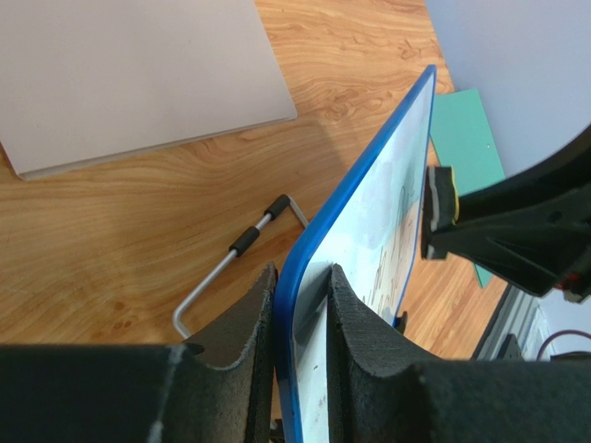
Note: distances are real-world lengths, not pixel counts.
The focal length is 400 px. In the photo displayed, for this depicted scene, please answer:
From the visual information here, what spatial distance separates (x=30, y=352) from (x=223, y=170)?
0.891 ft

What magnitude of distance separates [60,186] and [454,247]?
0.245m

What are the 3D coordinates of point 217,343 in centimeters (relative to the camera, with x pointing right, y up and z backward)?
(-1.6, -2.5, -8.0)

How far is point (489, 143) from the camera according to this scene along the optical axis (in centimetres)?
74.0

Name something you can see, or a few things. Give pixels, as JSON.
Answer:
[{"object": "bent wire leg", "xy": [212, 275]}]

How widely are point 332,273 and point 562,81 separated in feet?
2.409

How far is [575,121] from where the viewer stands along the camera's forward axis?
67.3 cm

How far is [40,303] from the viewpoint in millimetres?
200

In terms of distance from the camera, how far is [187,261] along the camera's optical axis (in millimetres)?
262

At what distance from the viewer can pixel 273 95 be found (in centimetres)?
35.3

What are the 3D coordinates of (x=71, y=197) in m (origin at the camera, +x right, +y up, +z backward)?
(-0.123, 0.013, -0.220)

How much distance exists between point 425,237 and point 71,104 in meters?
0.233

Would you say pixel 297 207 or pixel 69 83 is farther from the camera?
pixel 297 207

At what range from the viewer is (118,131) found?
237mm

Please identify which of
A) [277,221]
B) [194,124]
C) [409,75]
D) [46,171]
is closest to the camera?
[46,171]

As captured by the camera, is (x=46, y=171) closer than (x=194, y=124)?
Yes

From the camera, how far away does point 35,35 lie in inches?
8.59

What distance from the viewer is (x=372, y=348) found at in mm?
78
